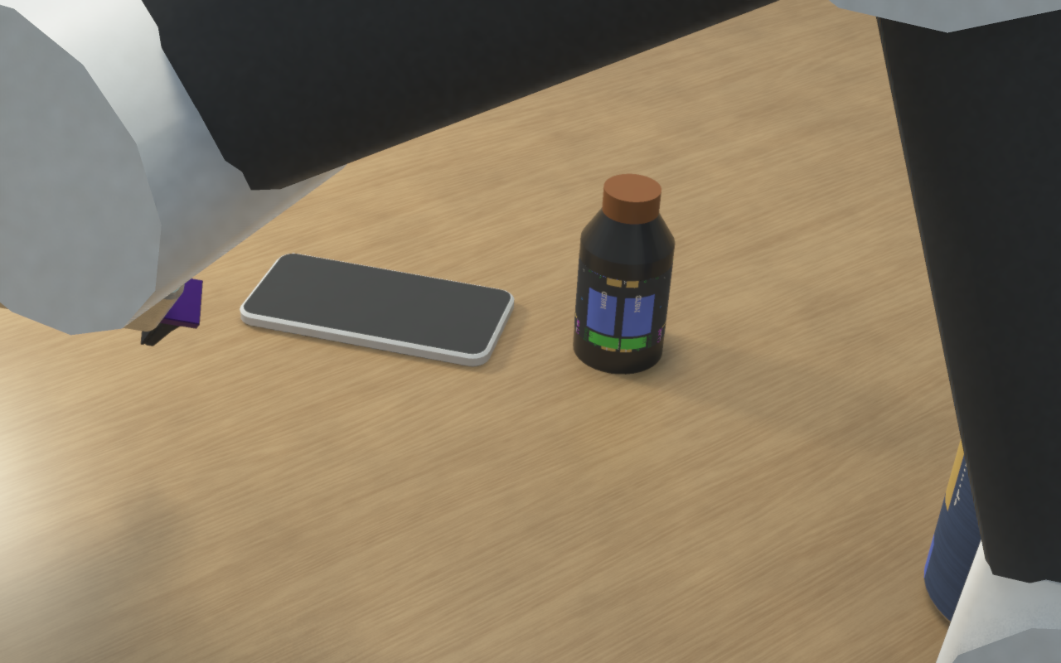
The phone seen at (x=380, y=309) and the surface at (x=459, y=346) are 2.2 inches apart.
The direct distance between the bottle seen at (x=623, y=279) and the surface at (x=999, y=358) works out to 14.8 inches.
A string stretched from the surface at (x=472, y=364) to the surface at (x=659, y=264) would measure 4.6 inches.
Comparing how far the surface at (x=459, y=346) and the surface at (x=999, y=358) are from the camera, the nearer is the surface at (x=999, y=358).
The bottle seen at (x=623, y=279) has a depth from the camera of 28.4 inches.
